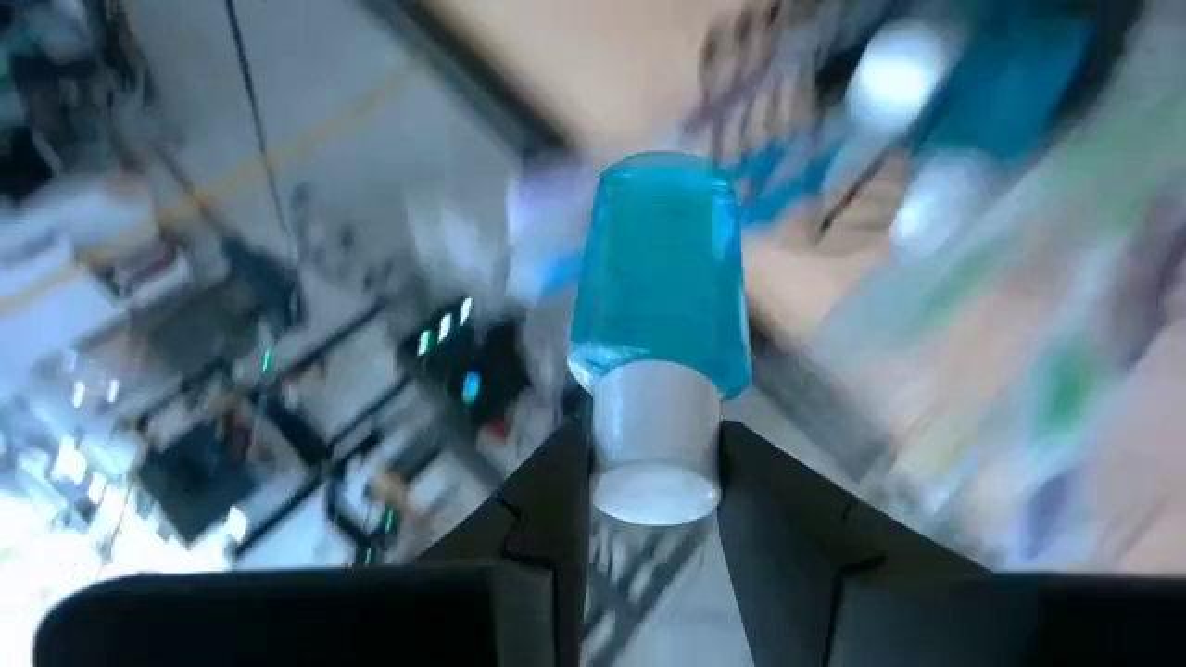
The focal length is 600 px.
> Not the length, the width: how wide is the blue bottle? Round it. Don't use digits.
Three centimetres
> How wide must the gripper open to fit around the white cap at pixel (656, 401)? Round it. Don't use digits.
Two centimetres
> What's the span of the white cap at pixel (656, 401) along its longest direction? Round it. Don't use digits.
Three centimetres
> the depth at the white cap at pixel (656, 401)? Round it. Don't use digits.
Ten centimetres
